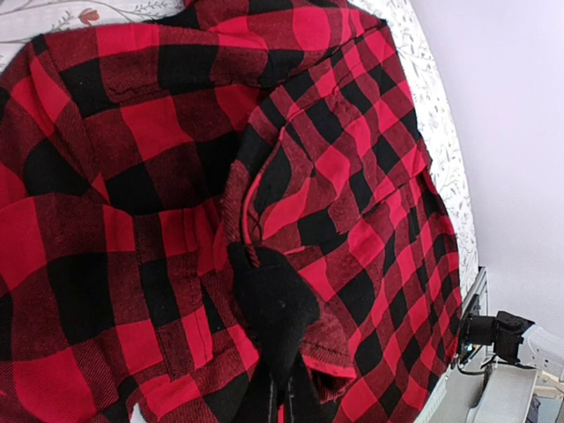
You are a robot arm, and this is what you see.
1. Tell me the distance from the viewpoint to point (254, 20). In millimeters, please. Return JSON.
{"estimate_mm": 190}
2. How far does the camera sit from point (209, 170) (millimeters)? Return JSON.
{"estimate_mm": 194}
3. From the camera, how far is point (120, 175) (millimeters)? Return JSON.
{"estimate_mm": 157}
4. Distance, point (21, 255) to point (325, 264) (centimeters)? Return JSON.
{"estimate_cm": 22.1}
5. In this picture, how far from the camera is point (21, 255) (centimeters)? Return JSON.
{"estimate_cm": 10.4}
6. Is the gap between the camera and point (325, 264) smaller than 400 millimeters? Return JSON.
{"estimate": true}
